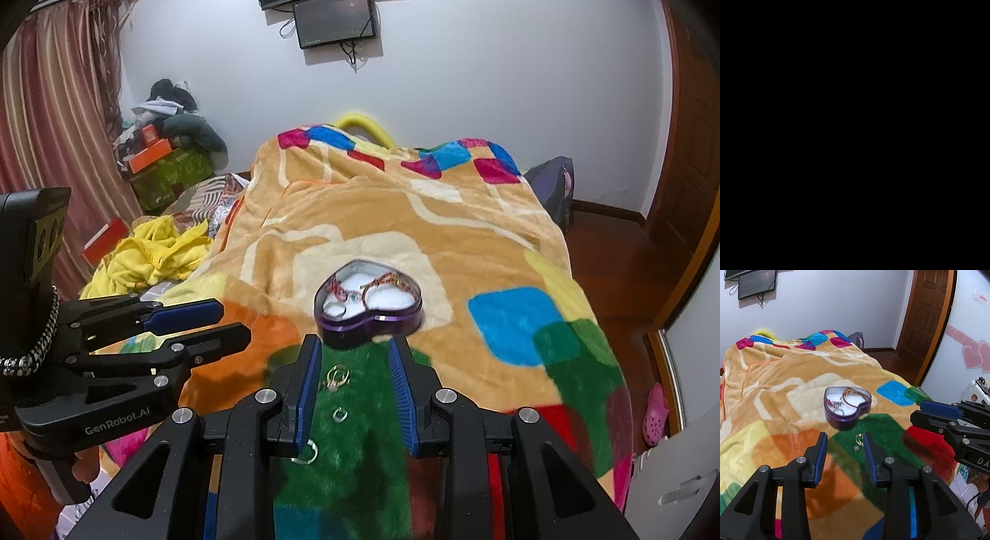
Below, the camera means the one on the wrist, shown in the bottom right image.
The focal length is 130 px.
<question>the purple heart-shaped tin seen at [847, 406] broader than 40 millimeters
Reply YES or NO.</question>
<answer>YES.</answer>
